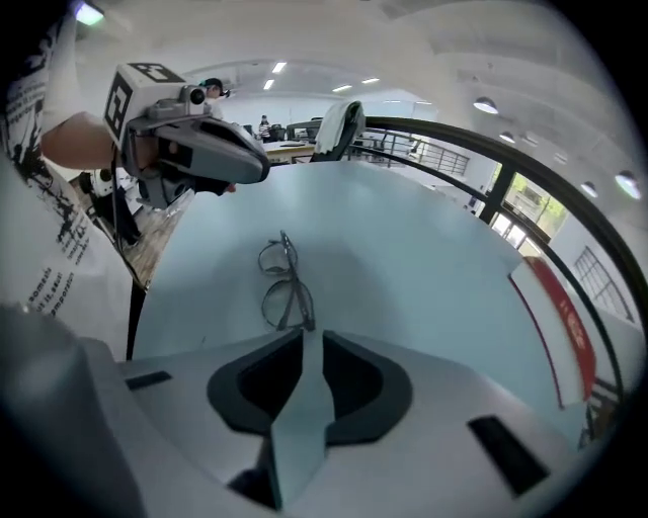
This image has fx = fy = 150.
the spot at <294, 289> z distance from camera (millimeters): 177
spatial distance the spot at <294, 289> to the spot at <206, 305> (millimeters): 110
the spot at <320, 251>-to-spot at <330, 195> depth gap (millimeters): 147
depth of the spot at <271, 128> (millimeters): 3399
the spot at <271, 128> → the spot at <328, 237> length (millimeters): 4886
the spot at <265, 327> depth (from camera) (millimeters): 145
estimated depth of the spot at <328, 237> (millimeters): 251
